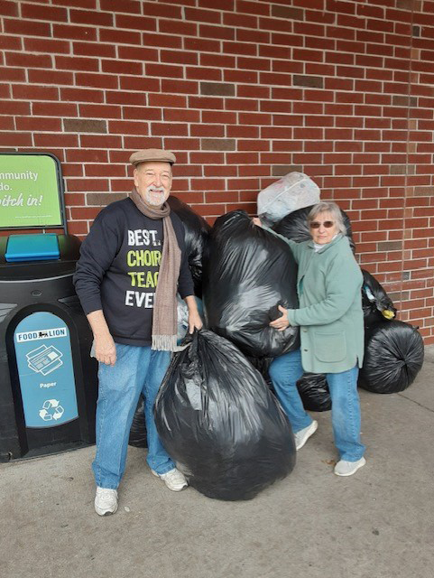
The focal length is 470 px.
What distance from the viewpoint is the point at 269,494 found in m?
2.28

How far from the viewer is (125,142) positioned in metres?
3.20

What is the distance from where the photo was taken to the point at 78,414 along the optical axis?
262 centimetres

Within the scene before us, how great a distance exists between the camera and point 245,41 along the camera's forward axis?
3.43 meters

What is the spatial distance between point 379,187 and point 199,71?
1835 mm

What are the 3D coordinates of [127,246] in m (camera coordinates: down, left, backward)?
(-0.19, 0.39, -2.03)

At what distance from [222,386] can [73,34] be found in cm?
240

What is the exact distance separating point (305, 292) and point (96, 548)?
1.53 metres

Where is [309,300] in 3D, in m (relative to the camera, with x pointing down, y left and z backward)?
(0.06, -0.48, -2.44)

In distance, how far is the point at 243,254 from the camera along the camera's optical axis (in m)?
2.59

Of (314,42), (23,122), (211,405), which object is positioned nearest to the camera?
(211,405)

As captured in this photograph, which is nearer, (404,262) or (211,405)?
(211,405)

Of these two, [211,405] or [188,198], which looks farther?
[188,198]

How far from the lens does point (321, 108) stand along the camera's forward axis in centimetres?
377

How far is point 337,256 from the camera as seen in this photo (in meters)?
2.26

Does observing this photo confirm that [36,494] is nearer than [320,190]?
Yes

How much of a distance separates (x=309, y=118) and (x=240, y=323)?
208 cm

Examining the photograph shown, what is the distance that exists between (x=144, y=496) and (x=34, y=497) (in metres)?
0.54

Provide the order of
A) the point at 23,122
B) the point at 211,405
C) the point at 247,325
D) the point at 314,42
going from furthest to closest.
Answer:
the point at 314,42 > the point at 23,122 > the point at 247,325 > the point at 211,405

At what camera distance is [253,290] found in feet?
8.27

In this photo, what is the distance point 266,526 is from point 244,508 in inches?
5.9

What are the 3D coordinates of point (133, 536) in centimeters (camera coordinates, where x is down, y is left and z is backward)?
(106, 36, -202)

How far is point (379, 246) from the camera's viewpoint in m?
4.16
